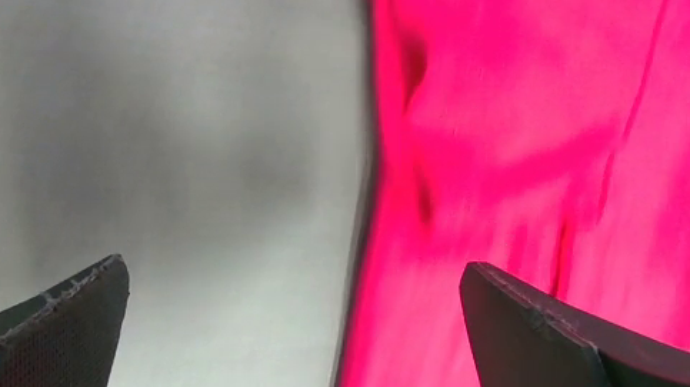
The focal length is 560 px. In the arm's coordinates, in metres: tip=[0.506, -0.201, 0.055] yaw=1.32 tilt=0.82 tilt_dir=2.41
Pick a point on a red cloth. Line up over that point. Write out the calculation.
Red cloth: at (572, 6)
Spot straight below the gripper: (253, 244)
Error right in the image ≈ 0.126 m
Error up in the image ≈ 0.081 m
Image right, in the arm's axes = (cos(yaw), sin(yaw)) = (cos(1.32), sin(1.32)) = (0.248, 0.969)
Image up, in the arm's axes = (-sin(yaw), cos(yaw)) = (-0.969, 0.248)
Move = error right * image right + error up * image up = 0.126 * (0.248, 0.969) + 0.081 * (-0.969, 0.248) = (-0.047, 0.142) m
Goal = tip + move = (0.506, -0.201) + (-0.047, 0.142) = (0.459, -0.059) m
Distance to move = sqrt((-0.047)^2 + 0.142^2) = 0.150 m
Lined up before the move (within 0.02 m)? 0.150 >= 0.02, so no
